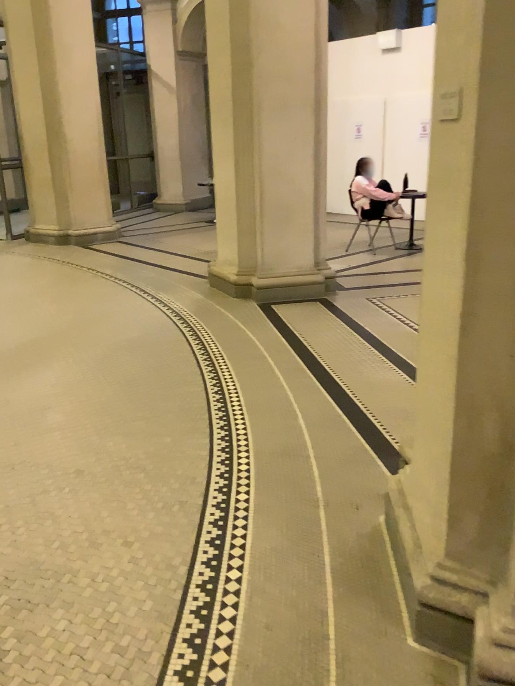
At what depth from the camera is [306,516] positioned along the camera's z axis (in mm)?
2592

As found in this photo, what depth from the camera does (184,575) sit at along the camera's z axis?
7.41 ft

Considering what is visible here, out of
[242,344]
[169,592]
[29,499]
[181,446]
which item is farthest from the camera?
[242,344]

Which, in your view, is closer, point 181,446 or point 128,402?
point 181,446

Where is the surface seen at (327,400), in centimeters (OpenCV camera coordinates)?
(41, 34, 367)

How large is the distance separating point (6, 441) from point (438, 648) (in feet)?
7.81

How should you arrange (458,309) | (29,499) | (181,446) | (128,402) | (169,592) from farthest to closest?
(128,402), (181,446), (29,499), (169,592), (458,309)

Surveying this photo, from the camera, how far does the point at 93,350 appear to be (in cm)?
459

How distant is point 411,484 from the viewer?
7.41ft

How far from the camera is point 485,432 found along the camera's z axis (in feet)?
5.66

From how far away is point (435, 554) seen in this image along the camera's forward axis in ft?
6.39

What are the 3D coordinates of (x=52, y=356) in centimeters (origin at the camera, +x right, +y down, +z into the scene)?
(-149, 10, 450)

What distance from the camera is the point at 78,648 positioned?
6.42ft

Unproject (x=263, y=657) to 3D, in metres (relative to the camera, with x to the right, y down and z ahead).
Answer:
(0.02, 0.95, 1.90)

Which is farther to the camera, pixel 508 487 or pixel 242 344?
pixel 242 344

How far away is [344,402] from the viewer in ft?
11.9

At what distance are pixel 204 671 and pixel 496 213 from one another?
1538mm

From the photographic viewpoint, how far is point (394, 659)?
188 centimetres

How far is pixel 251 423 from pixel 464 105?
86.1 inches

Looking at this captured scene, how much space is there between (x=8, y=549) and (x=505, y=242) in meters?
2.10

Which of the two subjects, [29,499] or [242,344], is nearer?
[29,499]

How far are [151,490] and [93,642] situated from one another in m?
0.87

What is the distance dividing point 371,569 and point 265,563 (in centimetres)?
38
